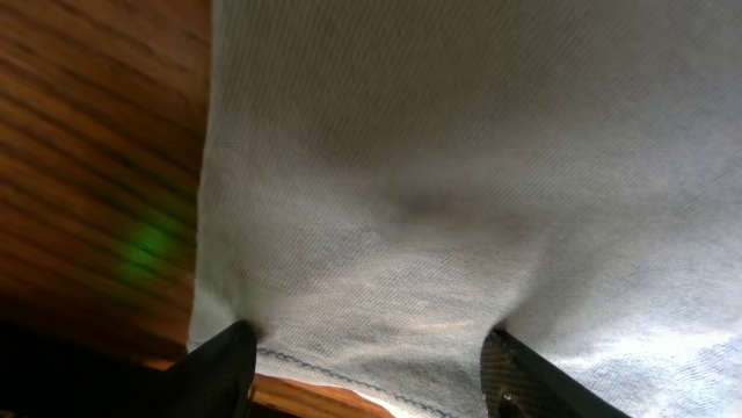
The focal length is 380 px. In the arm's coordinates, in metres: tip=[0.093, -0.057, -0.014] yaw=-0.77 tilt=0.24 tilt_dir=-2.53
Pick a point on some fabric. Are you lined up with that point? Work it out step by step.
Fabric: at (472, 155)
Where the gripper would land: (369, 339)
Error right in the image ~ 0.017 m
Error up in the image ~ 0.053 m
Image right, in the arm's axes = (cos(yaw), sin(yaw)) = (cos(-0.77), sin(-0.77)) = (0.718, -0.696)
Image up, in the arm's axes = (-sin(yaw), cos(yaw)) = (0.696, 0.718)
Move = error right * image right + error up * image up = 0.017 * (0.718, -0.696) + 0.053 * (0.696, 0.718) = (0.049, 0.026) m
Target = tip + move = (0.093, -0.057) + (0.049, 0.026) = (0.142, -0.031) m
Length of the move = sqrt(0.049**2 + 0.026**2) = 0.055 m
Lined up (within 0.02 m)? 0.055 >= 0.02, so no
